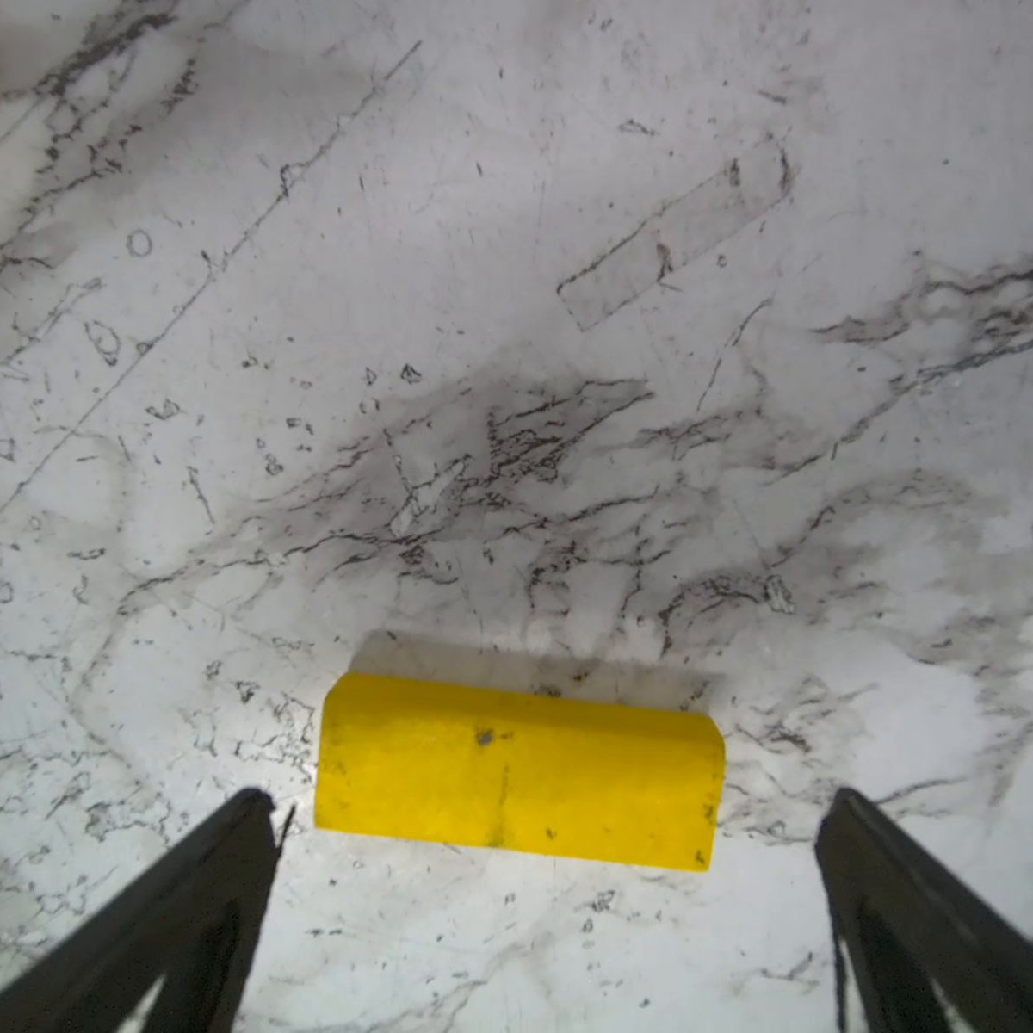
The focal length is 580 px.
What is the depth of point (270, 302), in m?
0.133
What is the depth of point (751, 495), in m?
0.139
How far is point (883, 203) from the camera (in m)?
0.132
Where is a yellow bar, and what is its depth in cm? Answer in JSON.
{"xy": [461, 765], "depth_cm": 13.0}
